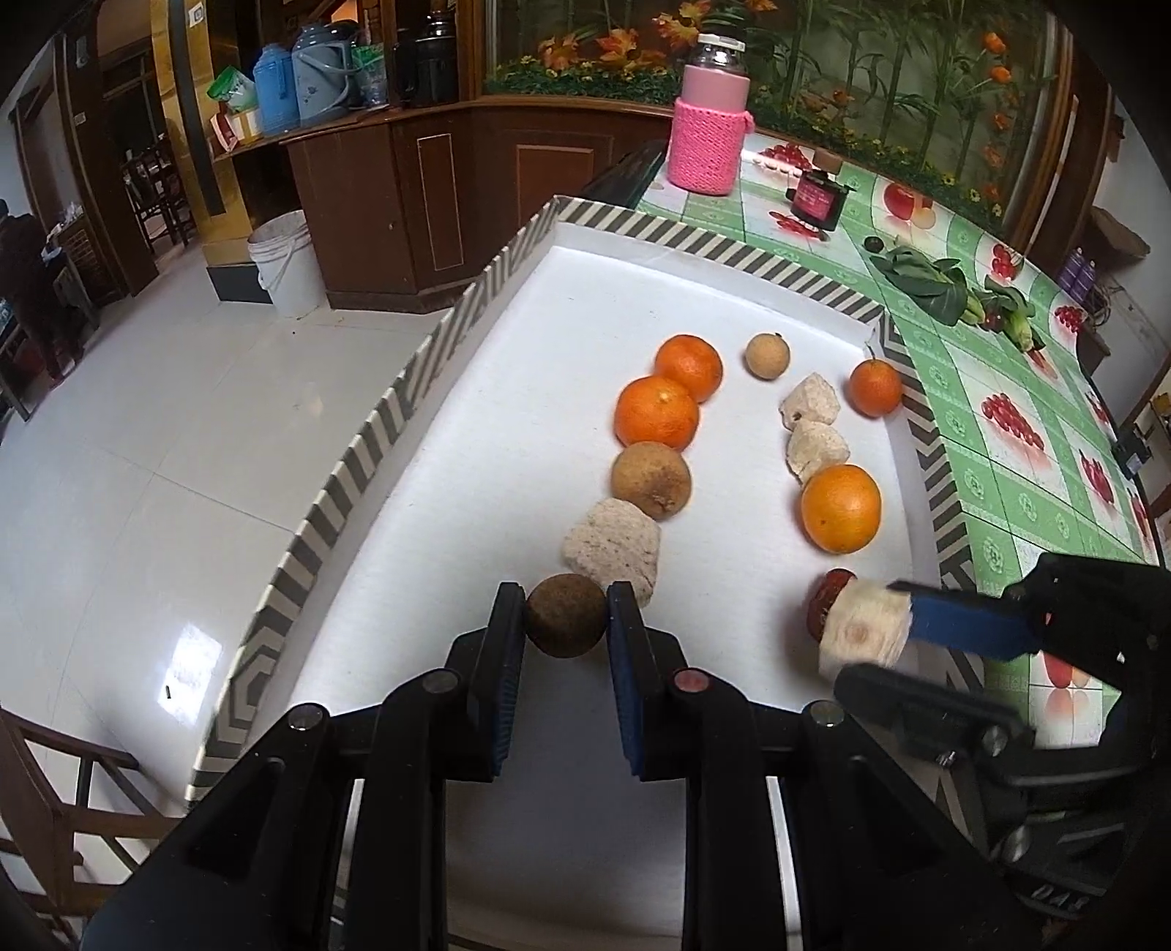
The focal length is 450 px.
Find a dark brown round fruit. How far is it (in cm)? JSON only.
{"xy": [566, 614], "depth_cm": 11.0}
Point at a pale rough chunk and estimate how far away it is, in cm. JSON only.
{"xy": [613, 541], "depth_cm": 13.6}
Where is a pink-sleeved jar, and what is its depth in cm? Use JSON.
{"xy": [708, 140], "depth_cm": 34.4}
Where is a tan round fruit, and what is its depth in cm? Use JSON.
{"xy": [767, 356], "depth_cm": 19.9}
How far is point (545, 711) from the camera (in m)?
0.122
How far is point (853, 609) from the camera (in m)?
0.100
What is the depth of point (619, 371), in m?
0.203
